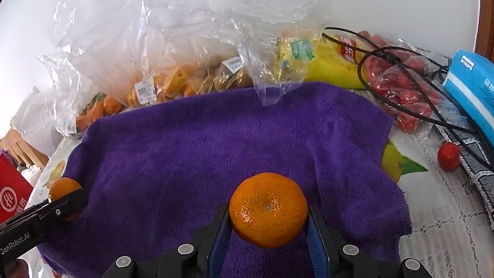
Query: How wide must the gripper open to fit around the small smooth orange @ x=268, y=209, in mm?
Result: 39 mm
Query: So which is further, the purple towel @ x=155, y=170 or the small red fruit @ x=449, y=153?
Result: the purple towel
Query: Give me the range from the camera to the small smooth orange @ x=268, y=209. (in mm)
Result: 99 mm
